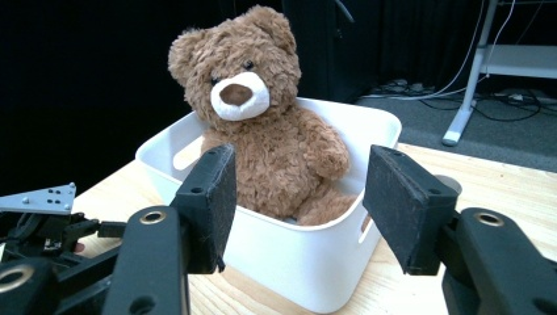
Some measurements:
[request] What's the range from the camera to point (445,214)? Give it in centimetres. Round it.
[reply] 7
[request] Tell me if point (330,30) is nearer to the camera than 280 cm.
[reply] yes
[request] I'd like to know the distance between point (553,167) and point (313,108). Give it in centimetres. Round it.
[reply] 147
